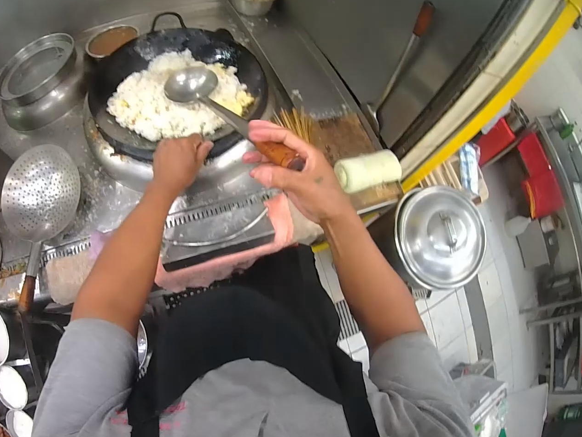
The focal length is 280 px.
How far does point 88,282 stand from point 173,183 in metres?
0.213

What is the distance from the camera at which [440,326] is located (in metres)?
1.510

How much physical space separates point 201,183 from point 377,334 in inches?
19.63

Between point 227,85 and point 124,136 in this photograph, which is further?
point 227,85

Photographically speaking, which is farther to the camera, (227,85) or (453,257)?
(453,257)

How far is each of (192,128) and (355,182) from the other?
1.321ft

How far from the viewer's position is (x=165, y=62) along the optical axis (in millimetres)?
622

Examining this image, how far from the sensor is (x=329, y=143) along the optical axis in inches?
29.28

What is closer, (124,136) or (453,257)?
(124,136)

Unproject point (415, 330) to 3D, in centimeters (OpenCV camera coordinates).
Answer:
(19.5, 16.1, 37.2)

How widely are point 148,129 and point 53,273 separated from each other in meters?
0.410

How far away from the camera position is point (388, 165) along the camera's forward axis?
69.0 centimetres

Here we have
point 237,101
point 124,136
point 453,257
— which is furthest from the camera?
point 453,257

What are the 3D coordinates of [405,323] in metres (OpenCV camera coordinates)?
(0.175, 0.148, 0.372)

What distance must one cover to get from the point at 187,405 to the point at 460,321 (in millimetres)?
1906

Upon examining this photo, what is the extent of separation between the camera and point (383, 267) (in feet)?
1.208

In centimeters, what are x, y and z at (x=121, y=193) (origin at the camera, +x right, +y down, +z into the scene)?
(-42.5, -6.5, 62.2)

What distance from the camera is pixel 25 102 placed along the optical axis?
533 millimetres

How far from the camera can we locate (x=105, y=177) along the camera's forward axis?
0.619 metres

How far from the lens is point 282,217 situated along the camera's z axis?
634 millimetres

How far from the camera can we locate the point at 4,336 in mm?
335

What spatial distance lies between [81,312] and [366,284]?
372 mm

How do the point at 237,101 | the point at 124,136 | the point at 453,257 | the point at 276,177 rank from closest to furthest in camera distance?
the point at 276,177 → the point at 124,136 → the point at 237,101 → the point at 453,257
